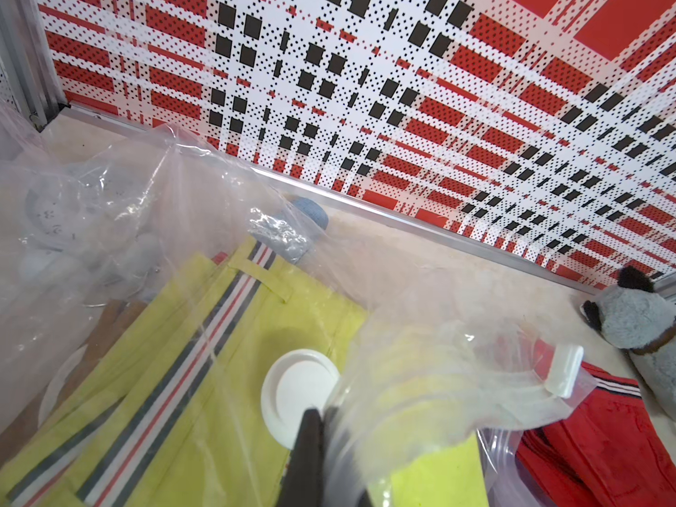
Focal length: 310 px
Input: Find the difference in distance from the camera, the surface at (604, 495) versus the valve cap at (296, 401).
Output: About 4.8 inches
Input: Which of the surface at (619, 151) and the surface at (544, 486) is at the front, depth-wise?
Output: The surface at (544, 486)
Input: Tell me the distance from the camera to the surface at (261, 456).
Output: About 7.0 inches
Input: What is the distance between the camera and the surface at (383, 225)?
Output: About 20.5 inches
